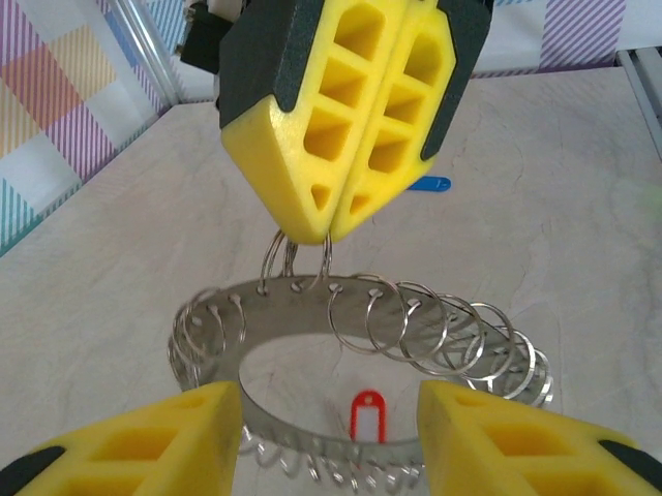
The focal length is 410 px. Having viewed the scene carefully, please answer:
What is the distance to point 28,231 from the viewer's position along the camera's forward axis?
22.35 inches

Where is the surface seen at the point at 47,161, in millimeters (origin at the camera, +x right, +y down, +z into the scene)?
(-407, -129, 588)

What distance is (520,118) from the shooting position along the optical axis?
464 millimetres

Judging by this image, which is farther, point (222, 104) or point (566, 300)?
point (566, 300)

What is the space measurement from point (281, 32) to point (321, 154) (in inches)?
1.14

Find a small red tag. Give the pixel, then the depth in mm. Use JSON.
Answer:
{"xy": [364, 416], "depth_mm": 257}

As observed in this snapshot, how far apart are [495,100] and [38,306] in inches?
22.56

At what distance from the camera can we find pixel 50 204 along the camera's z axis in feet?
1.949

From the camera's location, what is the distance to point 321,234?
0.102 meters

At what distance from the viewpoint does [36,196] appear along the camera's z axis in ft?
1.893

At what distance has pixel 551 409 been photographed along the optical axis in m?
0.235

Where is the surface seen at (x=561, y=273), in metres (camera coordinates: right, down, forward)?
(0.176, 0.018, 0.301)

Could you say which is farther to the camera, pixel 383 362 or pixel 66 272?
pixel 66 272

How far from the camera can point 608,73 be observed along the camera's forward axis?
494mm

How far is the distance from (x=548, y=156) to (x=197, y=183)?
0.408 meters

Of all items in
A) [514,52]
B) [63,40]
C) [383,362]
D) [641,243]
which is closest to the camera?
[383,362]

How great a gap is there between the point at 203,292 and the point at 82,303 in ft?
0.447

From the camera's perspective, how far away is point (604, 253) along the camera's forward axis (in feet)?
1.000

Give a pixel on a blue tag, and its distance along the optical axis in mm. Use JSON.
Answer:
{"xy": [426, 185], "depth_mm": 409}
